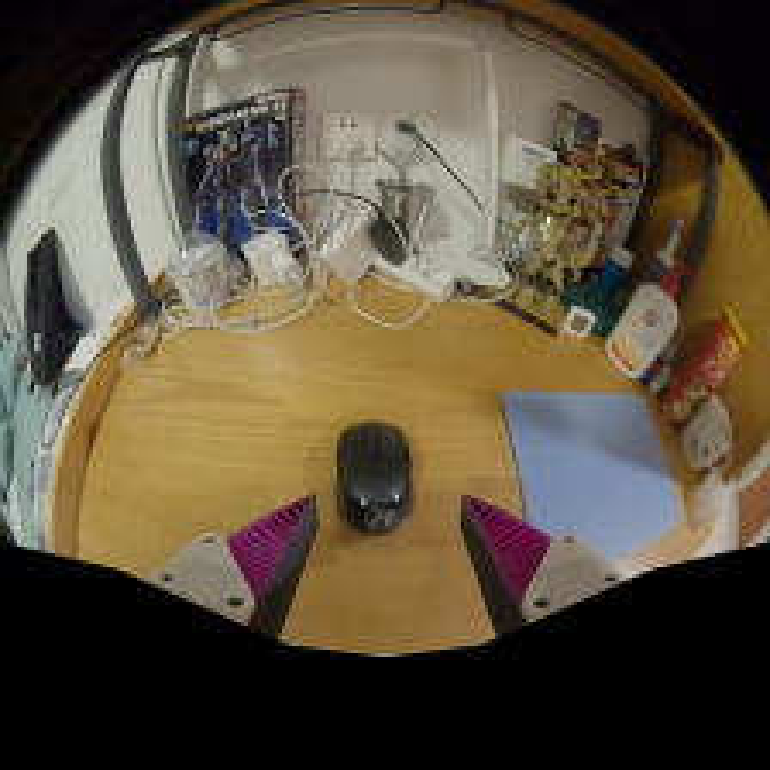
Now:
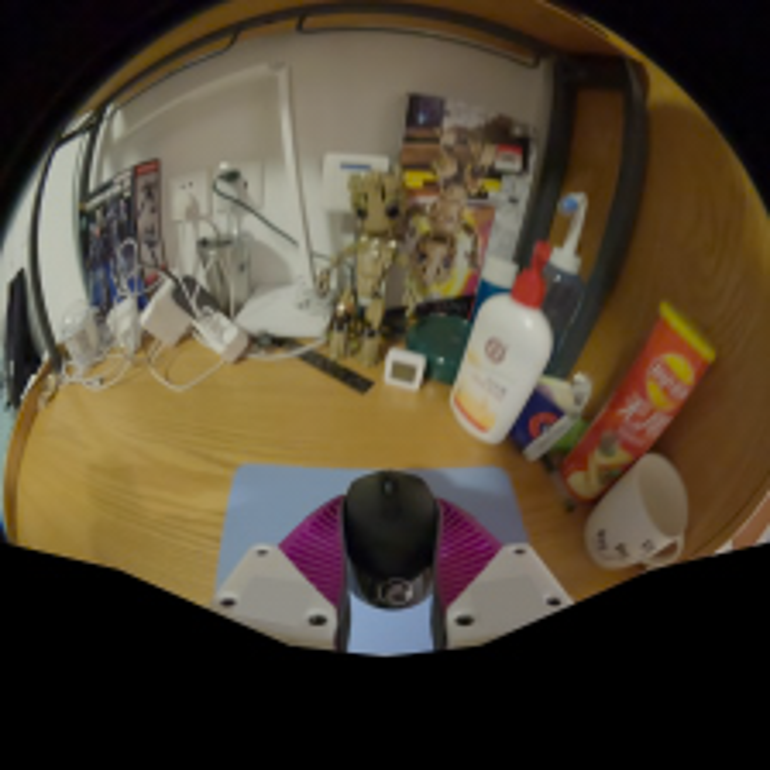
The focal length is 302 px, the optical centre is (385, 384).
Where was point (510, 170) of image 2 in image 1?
[632, 183]
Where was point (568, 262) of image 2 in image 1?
[669, 262]
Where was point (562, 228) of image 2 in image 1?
[653, 228]
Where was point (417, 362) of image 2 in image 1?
[590, 318]
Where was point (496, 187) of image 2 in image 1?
[622, 193]
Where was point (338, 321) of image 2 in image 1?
[529, 278]
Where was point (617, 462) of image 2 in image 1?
[700, 396]
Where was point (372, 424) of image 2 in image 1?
[570, 361]
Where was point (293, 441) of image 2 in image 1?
[529, 373]
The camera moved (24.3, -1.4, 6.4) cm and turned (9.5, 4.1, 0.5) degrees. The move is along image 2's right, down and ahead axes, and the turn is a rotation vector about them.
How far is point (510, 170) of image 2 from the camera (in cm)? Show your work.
Match in image 1: (632, 183)
Lens distortion: too large to triangulate
Depth ≈ 30.7 cm
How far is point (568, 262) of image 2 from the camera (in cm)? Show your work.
Match in image 1: (669, 262)
Lens distortion: too large to triangulate
Depth ≈ 29.3 cm
